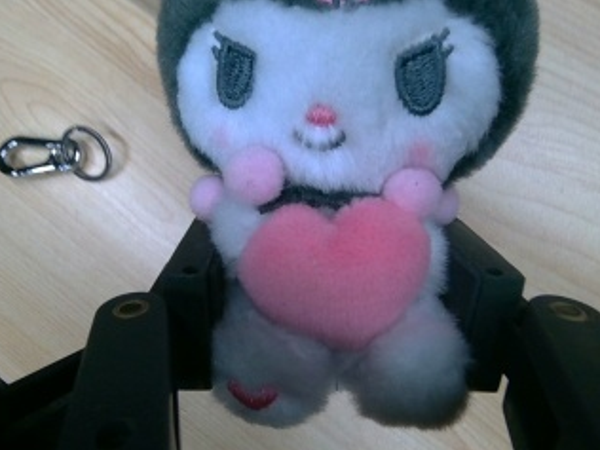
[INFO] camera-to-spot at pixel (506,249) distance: 20.3 cm.
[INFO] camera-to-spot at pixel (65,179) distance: 22.1 cm.
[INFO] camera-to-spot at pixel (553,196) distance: 20.0 cm.
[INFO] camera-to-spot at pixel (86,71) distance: 21.8 cm.
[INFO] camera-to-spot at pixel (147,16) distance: 21.4 cm.
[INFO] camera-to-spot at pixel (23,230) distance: 22.4 cm.
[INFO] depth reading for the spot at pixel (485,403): 20.6 cm.
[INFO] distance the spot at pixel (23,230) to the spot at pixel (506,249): 25.5 cm.
